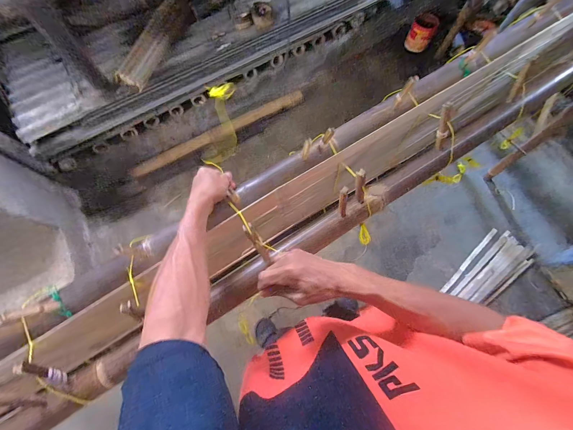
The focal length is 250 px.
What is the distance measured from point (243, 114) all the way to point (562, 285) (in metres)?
1.821

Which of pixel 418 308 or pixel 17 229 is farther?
pixel 17 229

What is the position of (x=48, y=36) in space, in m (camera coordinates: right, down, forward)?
(-0.875, -0.656, 0.918)

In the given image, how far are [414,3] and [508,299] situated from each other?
1.556 metres

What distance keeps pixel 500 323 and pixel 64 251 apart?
150.9 cm

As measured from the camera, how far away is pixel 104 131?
46.38 inches

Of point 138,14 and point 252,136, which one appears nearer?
point 138,14

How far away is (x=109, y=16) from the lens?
98.1cm

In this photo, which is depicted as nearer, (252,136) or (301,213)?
(301,213)

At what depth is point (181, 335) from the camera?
251 millimetres

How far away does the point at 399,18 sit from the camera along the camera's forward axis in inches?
54.54

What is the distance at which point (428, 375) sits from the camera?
23.9 centimetres

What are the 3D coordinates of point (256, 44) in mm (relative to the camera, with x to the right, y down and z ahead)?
(-142, -796, 1170)

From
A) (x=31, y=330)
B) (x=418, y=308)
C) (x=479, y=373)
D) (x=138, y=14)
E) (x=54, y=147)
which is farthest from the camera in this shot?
(x=54, y=147)

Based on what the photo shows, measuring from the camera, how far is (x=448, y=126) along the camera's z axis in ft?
1.381

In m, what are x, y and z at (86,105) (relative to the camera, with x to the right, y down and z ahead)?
(-0.849, -0.464, 1.062)

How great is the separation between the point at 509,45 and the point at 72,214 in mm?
1775

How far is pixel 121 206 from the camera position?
140.2 centimetres

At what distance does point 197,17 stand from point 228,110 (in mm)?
423

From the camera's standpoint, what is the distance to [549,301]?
1071 mm

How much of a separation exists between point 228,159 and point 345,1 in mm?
998

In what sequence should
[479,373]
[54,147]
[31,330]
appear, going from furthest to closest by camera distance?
[54,147] > [31,330] > [479,373]

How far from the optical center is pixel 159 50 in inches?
40.85
